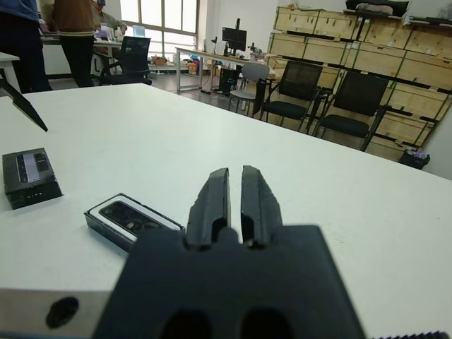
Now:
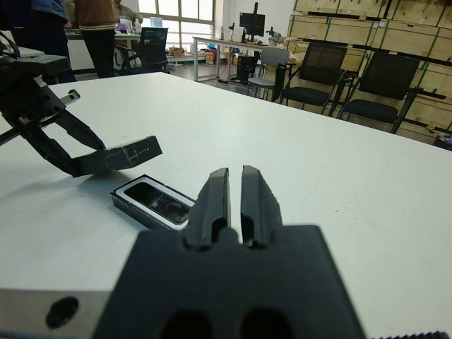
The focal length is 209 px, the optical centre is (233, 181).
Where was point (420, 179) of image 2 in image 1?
[386, 195]
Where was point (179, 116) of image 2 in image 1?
[159, 130]
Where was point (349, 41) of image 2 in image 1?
[324, 60]
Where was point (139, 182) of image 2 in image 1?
[115, 201]
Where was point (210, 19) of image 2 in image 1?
[193, 31]
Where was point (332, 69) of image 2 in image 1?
[309, 86]
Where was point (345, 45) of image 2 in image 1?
[321, 64]
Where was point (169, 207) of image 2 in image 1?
[145, 227]
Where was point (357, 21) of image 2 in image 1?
[331, 42]
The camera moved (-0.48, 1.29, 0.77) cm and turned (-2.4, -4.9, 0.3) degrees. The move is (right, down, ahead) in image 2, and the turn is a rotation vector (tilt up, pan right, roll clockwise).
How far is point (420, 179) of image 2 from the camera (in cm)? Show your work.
In image 1: (386, 195)
Lens distortion: small
With the camera's turn undone = (386, 195) rotated by (2.4, 4.9, -0.3) degrees = (415, 186)
Disparity in y = 186 − 179 = 7 px, too small to triangulate
Depth ≈ 36.3 cm
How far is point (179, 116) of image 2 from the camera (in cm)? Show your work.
In image 1: (159, 130)
Lens distortion: small
With the camera's turn undone = (159, 130) rotated by (2.4, 4.9, -0.3) degrees = (178, 122)
Disparity in y = 122 − 116 = 6 px, too small to triangulate
Depth ≈ 50.7 cm
